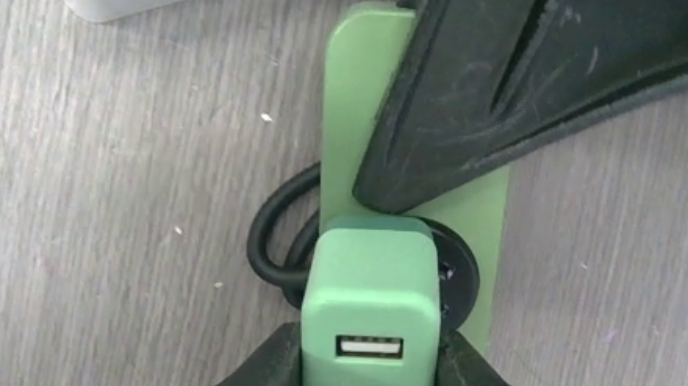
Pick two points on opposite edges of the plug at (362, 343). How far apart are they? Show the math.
Physical size ≈ 2.5 cm
Edges: (302, 343), (438, 343)
Size in the image = 438 - 302 = 136 px
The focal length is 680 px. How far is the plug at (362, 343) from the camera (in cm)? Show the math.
Distance = focal length · physical size / size in the image = 680 · 2.5 / 136 = 12.5 cm
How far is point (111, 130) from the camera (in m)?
0.222
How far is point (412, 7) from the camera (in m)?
0.153
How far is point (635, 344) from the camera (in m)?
0.294
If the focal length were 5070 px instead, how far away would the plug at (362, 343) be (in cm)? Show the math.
Distance = focal length · physical size / size in the image = 5070 · 2.5 / 136 = 93.2 cm
